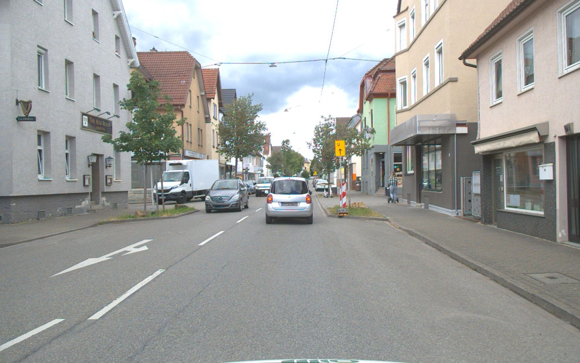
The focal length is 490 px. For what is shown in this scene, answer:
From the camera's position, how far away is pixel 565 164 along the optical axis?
10.4 metres

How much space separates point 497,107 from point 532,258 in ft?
20.8

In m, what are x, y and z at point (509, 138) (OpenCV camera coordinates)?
(5.50, -0.98, 12.46)

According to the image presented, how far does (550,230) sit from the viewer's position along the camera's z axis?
36.0 ft

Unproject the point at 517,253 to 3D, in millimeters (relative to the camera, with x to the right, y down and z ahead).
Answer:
(4205, 1352, 9215)

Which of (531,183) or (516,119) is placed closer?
(516,119)

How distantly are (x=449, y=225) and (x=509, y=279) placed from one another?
7.62m

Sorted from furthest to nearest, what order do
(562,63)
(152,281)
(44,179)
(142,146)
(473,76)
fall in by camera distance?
(142,146) → (44,179) → (473,76) → (562,63) → (152,281)

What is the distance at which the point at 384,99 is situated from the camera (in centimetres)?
3989

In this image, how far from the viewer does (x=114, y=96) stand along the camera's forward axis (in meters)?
26.4

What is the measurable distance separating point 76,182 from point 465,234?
55.3ft

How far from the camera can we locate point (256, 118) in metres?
44.5

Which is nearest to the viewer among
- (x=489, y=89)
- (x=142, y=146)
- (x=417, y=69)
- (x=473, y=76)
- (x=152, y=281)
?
(x=152, y=281)

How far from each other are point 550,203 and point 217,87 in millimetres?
48618

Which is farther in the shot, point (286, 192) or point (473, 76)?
point (473, 76)

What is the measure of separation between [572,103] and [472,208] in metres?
8.20

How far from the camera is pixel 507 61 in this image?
13.1 meters

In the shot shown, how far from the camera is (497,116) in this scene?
546 inches

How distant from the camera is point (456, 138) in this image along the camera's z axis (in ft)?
59.8

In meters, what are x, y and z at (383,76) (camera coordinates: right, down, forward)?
(7.35, -8.04, 40.30)

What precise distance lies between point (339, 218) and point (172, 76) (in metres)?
28.1

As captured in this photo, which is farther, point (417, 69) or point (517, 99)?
point (417, 69)

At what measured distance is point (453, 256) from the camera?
32.4 ft
